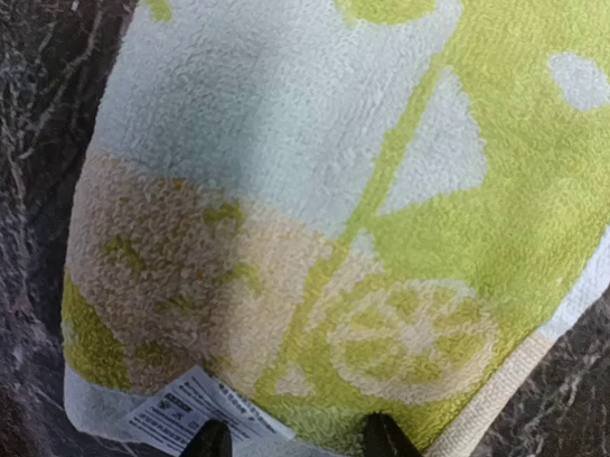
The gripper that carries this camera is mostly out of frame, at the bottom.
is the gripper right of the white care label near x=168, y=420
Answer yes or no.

Yes

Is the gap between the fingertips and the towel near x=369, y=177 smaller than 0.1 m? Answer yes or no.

Yes

